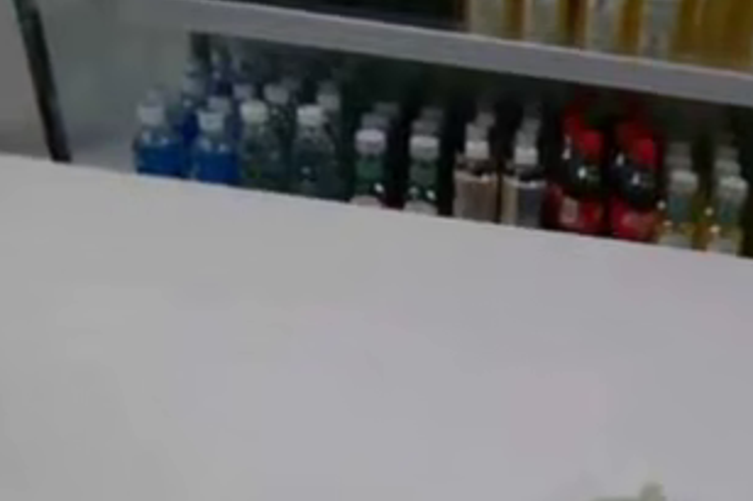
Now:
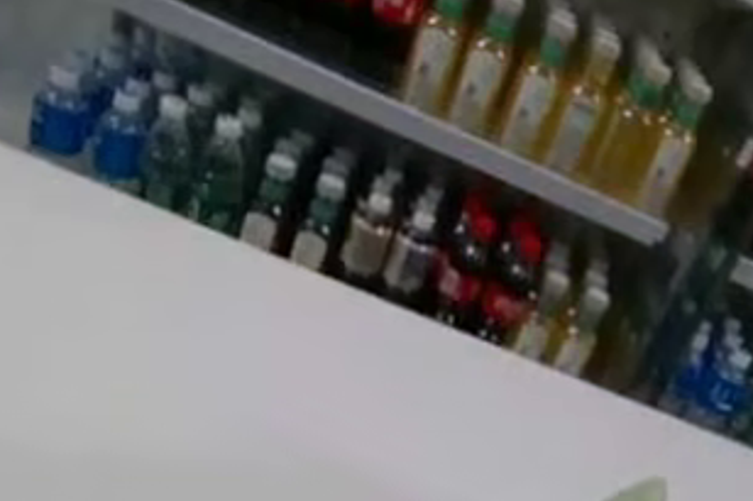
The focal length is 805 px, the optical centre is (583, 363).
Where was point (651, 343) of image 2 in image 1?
out of view
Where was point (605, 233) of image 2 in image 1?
[724, 112]
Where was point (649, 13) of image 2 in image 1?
out of view
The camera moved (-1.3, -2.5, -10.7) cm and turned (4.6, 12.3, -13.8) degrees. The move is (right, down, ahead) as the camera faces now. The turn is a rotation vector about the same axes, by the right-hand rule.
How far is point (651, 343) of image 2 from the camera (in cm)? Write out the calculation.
Match in image 1: out of view, so can't triangulate
Depth ≈ 118.7 cm
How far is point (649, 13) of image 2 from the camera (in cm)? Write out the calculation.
Match in image 1: out of view, so can't triangulate
Depth ≈ 134.2 cm
